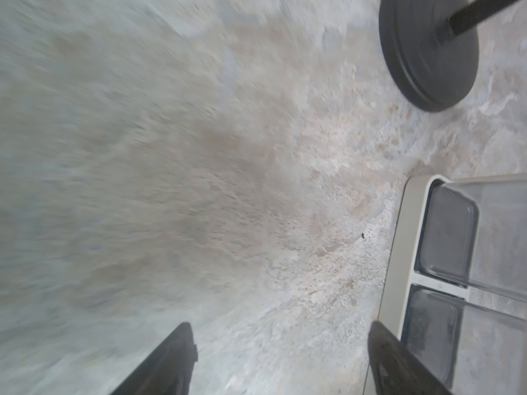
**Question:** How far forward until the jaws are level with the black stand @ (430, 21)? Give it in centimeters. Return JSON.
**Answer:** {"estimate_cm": 15.7}

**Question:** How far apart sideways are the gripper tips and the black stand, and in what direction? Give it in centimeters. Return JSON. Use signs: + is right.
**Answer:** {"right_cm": 11.4}

